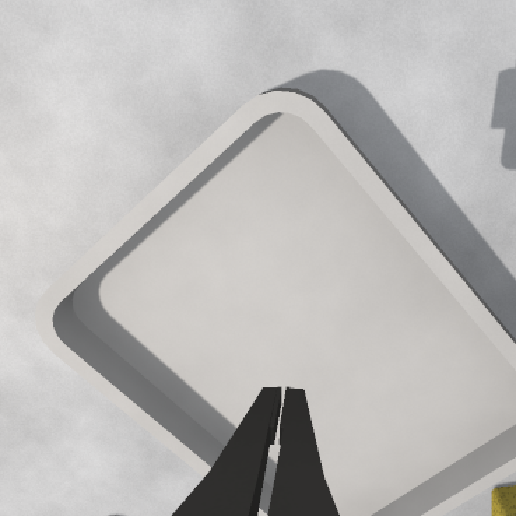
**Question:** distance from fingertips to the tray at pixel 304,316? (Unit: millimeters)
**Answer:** 123

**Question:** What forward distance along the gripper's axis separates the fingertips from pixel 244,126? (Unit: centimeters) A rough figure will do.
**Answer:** 10

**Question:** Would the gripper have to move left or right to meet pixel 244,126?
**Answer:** left

